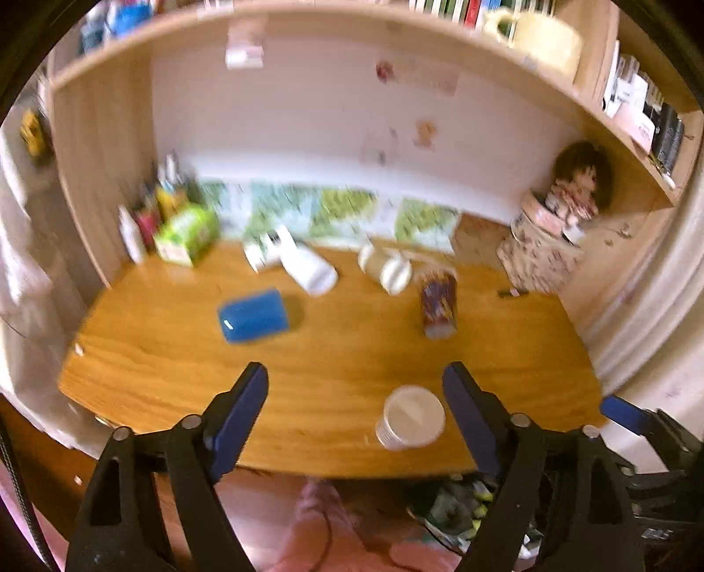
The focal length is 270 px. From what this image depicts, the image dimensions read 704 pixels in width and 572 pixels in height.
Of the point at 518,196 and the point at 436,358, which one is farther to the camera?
the point at 518,196

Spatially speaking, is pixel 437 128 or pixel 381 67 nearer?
pixel 381 67

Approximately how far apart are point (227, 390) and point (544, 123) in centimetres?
83.2

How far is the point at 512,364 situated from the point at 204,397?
535 mm

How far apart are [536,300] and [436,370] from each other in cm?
40.3

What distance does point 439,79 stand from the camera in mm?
393

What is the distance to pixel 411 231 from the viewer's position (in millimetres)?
672

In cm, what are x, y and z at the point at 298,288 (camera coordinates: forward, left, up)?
(49.3, 9.9, 1.0)

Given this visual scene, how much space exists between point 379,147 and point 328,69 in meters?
0.20

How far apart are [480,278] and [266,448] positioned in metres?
0.58

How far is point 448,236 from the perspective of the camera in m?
0.68

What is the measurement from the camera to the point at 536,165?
0.50 meters

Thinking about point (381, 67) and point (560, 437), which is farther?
point (381, 67)

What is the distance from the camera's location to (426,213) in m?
0.63

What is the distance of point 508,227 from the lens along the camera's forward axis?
25.41 inches

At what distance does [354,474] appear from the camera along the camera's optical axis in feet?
0.96

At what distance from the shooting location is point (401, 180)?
571 millimetres

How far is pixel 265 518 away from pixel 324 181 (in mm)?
1110

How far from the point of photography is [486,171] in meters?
0.54

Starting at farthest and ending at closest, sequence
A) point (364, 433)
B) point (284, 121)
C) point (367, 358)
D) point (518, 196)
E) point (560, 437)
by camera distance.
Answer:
point (518, 196) → point (284, 121) → point (367, 358) → point (364, 433) → point (560, 437)

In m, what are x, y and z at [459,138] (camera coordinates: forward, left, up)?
(0.486, -0.231, 0.337)

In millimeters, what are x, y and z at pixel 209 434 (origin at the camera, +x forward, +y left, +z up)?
(68, 45, -44)

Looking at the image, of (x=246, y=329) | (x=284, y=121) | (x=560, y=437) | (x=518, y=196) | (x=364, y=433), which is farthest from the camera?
(x=518, y=196)
